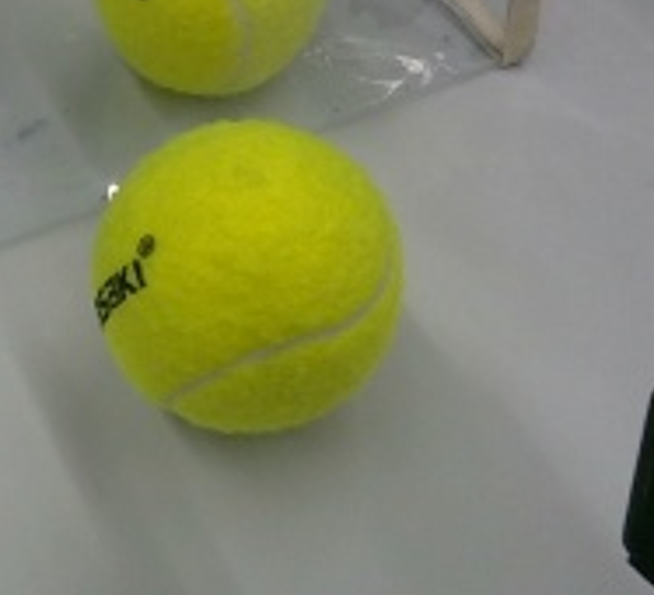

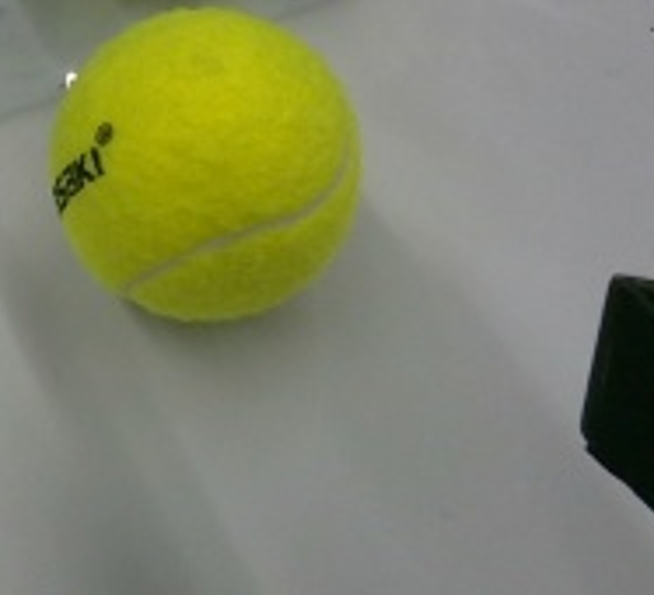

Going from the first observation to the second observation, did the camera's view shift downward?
yes
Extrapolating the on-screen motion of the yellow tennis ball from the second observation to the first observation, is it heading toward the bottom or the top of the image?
the bottom
